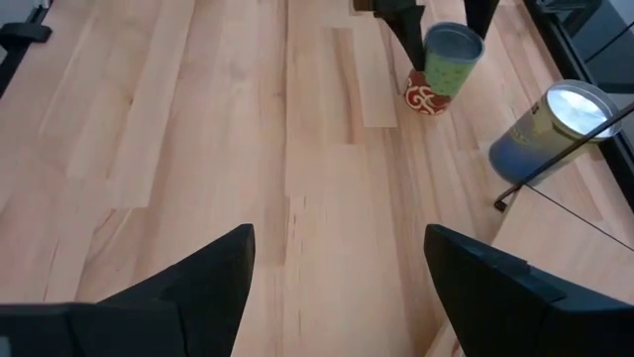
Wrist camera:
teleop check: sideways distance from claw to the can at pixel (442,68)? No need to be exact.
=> Right 0.12m
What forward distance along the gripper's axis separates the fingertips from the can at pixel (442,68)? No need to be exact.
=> 0.27m
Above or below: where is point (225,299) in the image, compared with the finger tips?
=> Below
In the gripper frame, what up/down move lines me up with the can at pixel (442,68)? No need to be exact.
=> Up 0.05m
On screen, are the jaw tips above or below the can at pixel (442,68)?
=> Below
